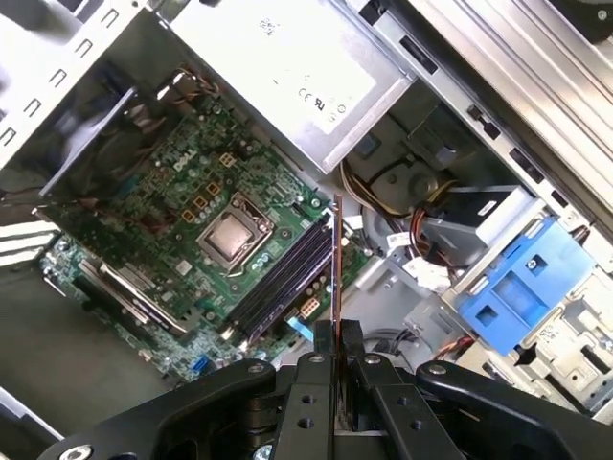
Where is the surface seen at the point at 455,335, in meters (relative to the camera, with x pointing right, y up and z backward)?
(0.138, -0.094, -0.350)

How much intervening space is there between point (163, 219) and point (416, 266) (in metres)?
0.246

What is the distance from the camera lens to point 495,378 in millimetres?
245

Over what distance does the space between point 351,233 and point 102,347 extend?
26.6 cm

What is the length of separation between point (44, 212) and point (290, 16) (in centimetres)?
24.6

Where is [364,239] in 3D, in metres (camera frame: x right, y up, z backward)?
(0.057, -0.005, -0.378)

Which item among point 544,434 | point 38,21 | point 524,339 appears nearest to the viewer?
point 544,434

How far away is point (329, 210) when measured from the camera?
1.231 ft

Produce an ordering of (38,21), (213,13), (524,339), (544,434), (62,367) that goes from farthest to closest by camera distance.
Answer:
(38,21) > (62,367) > (524,339) > (213,13) > (544,434)

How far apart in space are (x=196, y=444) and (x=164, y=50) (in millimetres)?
260

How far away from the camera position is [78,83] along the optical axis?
21.2 cm

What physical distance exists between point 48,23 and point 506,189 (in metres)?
0.431

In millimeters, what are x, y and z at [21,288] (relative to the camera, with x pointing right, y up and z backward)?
(-265, -51, -347)

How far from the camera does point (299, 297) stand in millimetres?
379

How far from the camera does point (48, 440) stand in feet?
0.779

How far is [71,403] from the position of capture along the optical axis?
290 millimetres

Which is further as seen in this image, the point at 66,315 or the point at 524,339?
the point at 66,315

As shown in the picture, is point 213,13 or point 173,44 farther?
point 173,44

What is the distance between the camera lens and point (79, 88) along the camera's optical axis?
8.59 inches

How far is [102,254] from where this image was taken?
313 millimetres

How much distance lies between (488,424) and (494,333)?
6.22 inches

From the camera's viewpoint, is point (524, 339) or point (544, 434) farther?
point (524, 339)

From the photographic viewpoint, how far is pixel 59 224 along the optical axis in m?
0.306
